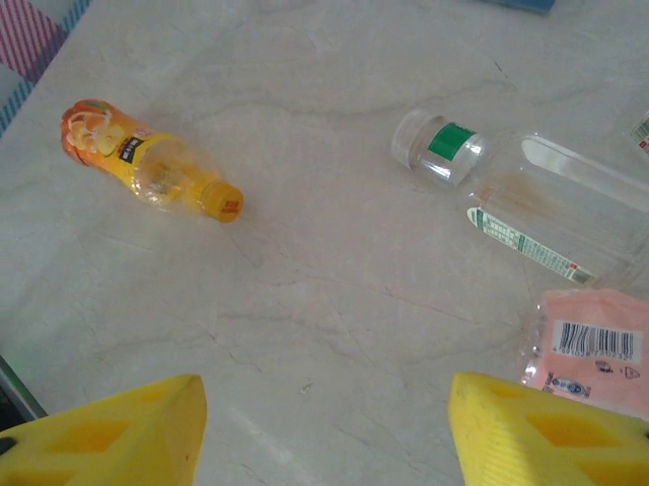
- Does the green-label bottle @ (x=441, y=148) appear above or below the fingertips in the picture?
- The green-label bottle @ (x=441, y=148) appears above the fingertips in the picture.
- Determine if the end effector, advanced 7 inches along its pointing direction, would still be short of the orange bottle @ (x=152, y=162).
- Yes.
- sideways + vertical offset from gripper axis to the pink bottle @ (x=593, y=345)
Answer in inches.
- It's 5.0 inches right and 2.1 inches down.
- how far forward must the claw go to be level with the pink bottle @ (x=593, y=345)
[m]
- 0.078 metres from the fingertips.
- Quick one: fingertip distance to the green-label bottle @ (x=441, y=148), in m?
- About 0.202 metres from the green-label bottle @ (x=441, y=148).
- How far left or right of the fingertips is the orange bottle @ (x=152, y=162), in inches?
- 5.5 inches left.
